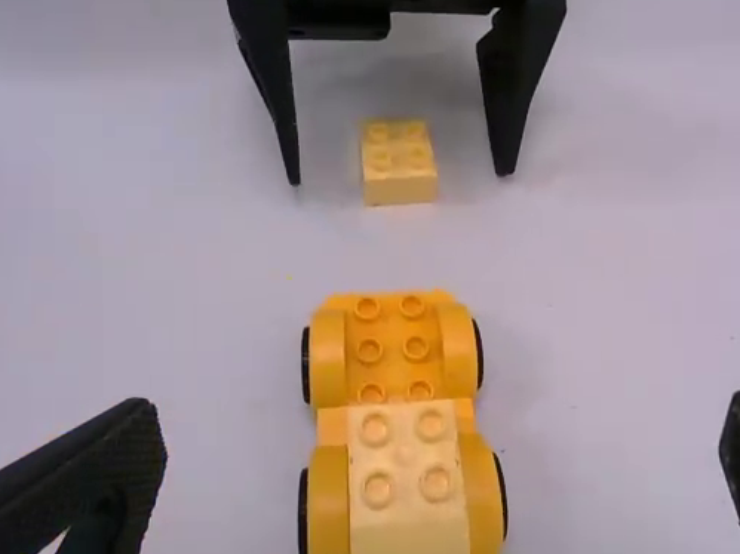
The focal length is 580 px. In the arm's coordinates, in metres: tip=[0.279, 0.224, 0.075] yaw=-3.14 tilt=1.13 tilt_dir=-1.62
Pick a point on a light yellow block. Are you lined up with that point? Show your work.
Light yellow block: pixel (399, 171)
Where the gripper would land if lowered vertically: (409, 524)
Error right in the image ≈ -0.007 m
Error up in the image ≈ 0.141 m
Image right, in the arm's axes = (cos(yaw), sin(yaw)) = (cos(-3.14), sin(-3.14)) = (-1.000, -0.002)
Image up, in the arm's axes = (-sin(yaw), cos(yaw)) = (0.002, -1.000)
Move = error right × image right + error up × image up = -0.007 × (-1.000, -0.002) + 0.141 × (0.002, -1.000) = (0.007, -0.141) m
Target = tip + move = (0.279, 0.224) + (0.007, -0.141) = (0.286, 0.083) m
Distance to move = √(0.007² + (-0.141)²) = 0.141 m
Lined up (within 0.02 m)? 0.141 ≥ 0.02, so no
